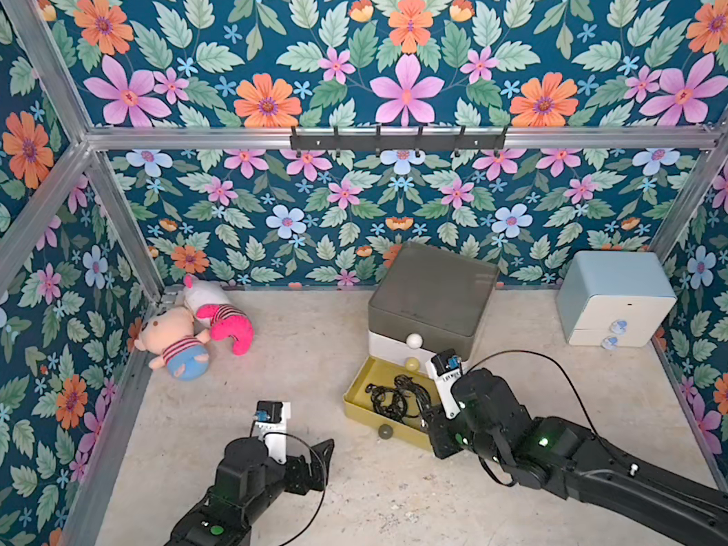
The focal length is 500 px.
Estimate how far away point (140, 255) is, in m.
1.158
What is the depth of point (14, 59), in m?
0.792
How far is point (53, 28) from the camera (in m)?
0.820
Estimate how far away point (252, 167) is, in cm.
101.8
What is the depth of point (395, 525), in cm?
87.4
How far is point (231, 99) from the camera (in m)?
0.904
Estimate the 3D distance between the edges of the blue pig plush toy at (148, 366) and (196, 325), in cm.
12.5
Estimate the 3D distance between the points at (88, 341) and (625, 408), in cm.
108.6
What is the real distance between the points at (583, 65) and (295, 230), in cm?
64.4
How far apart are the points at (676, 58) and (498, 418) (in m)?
0.722
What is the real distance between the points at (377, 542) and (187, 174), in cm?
79.8
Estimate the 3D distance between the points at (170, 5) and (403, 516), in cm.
91.9
